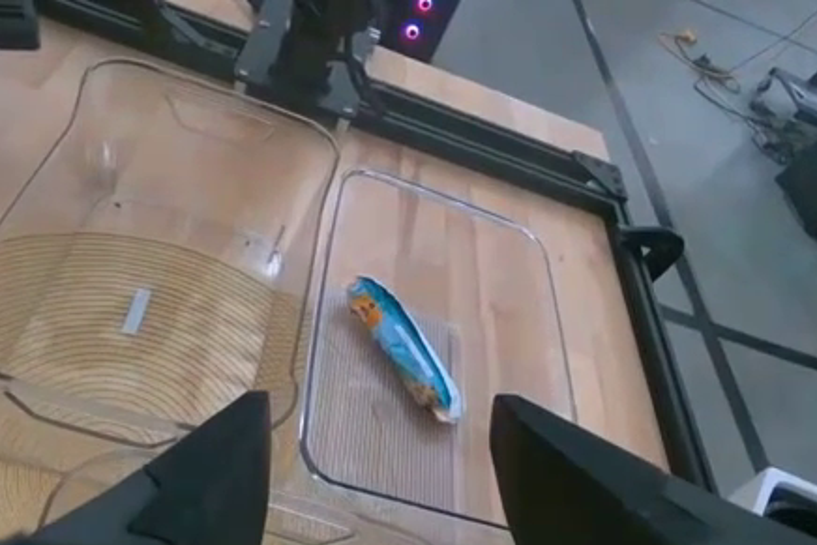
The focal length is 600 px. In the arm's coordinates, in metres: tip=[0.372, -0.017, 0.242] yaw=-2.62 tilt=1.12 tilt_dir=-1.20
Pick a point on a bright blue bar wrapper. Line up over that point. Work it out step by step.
Bright blue bar wrapper: pixel (373, 306)
Where the gripper would land: below the image
Error right in the image ~ 0.092 m
Error up in the image ~ 0.253 m
Image right, in the arm's axes = (cos(yaw), sin(yaw)) = (cos(-2.62), sin(-2.62)) = (-0.867, -0.498)
Image up, in the arm's axes = (-sin(yaw), cos(yaw)) = (0.498, -0.867)
Move = error right * image right + error up * image up = 0.092 * (-0.867, -0.498) + 0.253 * (0.498, -0.867) = (0.046, -0.265) m
Target = tip + move = (0.372, -0.017) + (0.046, -0.265) = (0.418, -0.282) m
Distance to move = sqrt(0.046**2 + (-0.265)**2) = 0.269 m
Already lined up (within 0.02 m)? 0.269 >= 0.02, so no
